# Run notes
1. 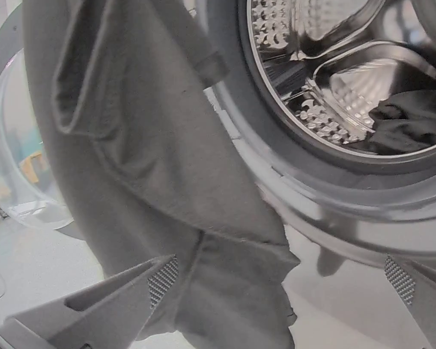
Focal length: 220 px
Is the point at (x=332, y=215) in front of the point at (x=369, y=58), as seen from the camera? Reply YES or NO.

YES

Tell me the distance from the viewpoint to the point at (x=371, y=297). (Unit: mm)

220mm

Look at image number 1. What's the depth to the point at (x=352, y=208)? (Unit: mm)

180mm

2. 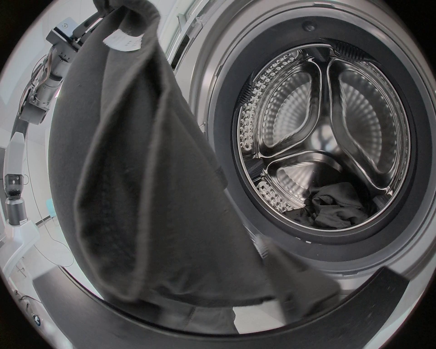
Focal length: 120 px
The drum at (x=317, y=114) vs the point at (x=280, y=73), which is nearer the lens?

the drum at (x=317, y=114)

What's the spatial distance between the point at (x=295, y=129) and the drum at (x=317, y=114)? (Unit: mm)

87mm

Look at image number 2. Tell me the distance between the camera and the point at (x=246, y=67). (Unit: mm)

138mm

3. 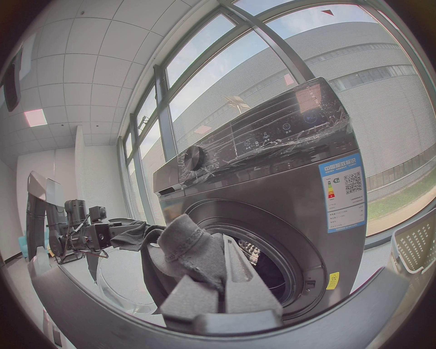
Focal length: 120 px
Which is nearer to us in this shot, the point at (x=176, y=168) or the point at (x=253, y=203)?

the point at (x=253, y=203)

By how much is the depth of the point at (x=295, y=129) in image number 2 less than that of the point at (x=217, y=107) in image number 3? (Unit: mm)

716mm

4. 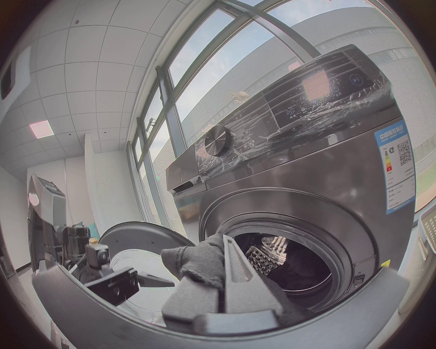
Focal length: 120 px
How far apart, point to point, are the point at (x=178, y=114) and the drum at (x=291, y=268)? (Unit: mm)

1861mm

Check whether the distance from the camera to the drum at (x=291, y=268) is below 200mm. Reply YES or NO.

NO

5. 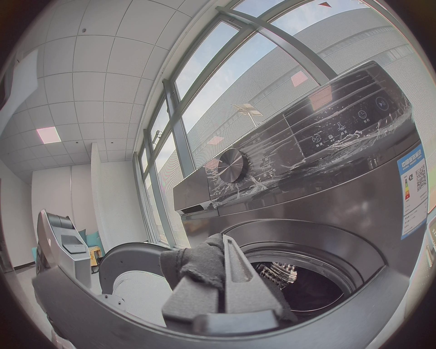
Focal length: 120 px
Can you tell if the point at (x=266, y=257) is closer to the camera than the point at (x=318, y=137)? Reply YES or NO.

NO

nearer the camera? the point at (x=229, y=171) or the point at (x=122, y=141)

the point at (x=229, y=171)

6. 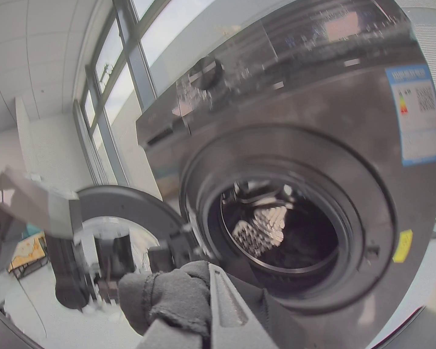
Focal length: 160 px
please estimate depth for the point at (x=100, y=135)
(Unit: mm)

2360mm

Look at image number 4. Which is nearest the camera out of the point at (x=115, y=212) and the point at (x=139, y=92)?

the point at (x=139, y=92)

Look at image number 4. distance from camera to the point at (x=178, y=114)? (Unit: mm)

1500mm

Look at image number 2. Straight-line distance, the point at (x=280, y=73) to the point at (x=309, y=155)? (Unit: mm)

286mm

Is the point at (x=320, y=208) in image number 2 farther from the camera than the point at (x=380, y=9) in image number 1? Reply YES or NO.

NO

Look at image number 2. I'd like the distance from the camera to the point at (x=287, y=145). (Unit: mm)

369mm

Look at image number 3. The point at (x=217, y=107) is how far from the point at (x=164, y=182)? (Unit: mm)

952mm

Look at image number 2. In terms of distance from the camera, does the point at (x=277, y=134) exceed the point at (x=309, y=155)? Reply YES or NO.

YES

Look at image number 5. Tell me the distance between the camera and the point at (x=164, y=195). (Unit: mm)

2247mm

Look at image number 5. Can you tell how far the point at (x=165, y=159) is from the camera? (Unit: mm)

2073mm

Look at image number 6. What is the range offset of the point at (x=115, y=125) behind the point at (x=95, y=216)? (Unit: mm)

1724mm

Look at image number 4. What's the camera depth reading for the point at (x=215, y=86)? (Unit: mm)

1034mm

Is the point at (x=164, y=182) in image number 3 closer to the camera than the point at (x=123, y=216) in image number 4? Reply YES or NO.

YES

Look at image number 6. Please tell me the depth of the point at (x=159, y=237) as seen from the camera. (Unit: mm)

360mm

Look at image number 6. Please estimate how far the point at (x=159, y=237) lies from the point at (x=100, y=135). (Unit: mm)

2930mm

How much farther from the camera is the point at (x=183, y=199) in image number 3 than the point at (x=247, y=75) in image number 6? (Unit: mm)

137mm

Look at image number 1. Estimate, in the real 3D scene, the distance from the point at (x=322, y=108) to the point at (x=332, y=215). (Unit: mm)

334mm

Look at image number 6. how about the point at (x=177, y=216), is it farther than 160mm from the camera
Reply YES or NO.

YES

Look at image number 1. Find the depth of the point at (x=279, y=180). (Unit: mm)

263mm

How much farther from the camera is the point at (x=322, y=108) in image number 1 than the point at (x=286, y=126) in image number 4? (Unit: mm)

316mm

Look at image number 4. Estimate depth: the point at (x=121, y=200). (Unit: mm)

2832mm

